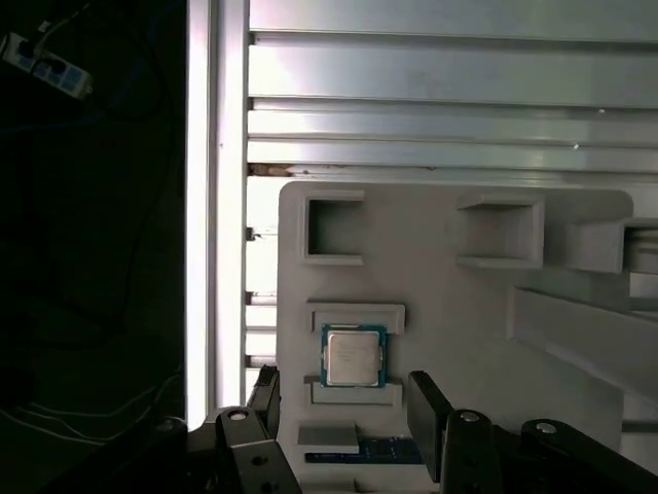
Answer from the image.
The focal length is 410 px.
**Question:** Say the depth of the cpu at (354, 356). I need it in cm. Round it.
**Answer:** approx. 24 cm

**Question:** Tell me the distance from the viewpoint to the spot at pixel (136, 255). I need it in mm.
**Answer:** approx. 1102 mm

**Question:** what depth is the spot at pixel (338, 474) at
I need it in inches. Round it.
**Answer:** approx. 10 in

